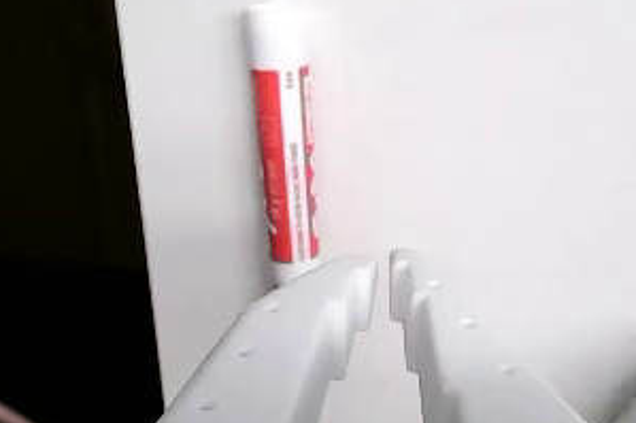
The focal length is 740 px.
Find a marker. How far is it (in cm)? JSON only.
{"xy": [281, 141], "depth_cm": 21.3}
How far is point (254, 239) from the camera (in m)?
0.246
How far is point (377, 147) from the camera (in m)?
0.228
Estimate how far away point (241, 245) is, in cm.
24.8
